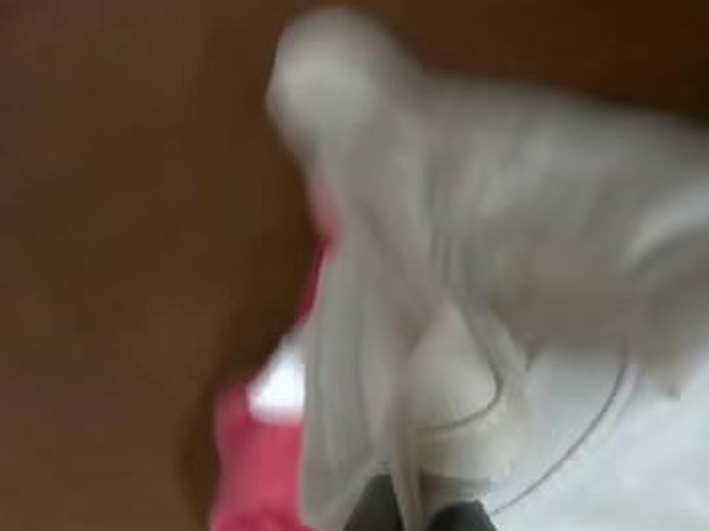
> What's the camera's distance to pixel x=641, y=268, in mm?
~227mm.
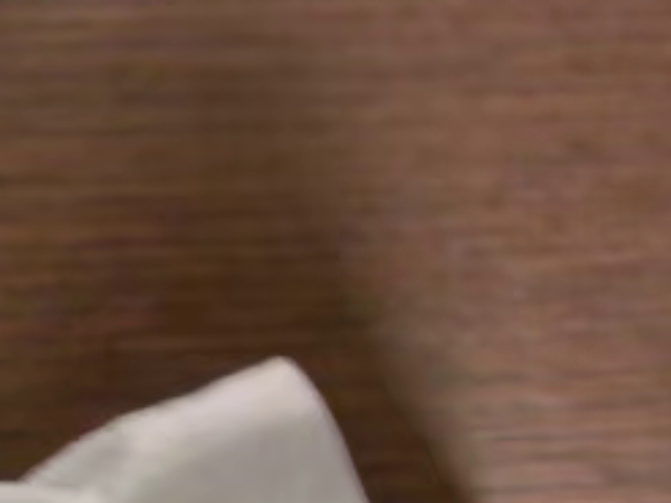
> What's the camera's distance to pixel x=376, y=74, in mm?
~106mm.
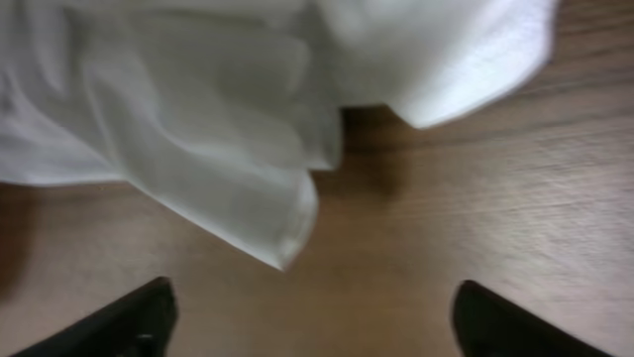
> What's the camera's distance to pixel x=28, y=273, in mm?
~179mm.
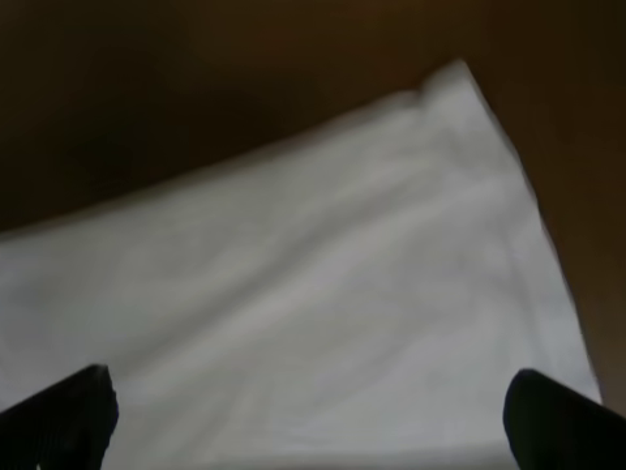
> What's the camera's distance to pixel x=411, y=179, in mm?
~250mm.
